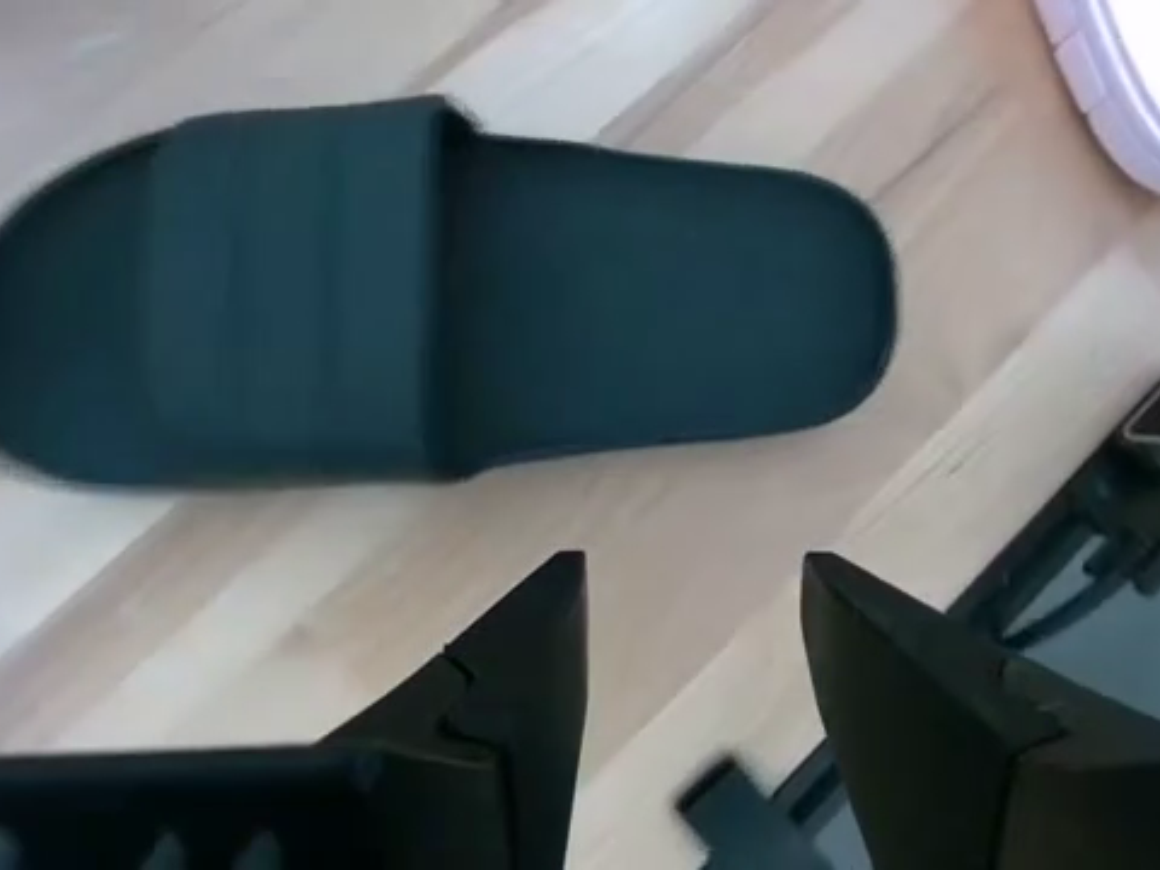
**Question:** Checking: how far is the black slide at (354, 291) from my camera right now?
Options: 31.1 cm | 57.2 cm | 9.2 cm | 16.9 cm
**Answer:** 16.9 cm

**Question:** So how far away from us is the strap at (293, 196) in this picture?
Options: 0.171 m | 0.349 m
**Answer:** 0.171 m

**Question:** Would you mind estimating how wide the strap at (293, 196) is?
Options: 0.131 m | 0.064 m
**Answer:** 0.064 m

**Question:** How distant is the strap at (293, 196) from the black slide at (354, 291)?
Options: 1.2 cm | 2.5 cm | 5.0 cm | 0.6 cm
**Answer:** 2.5 cm

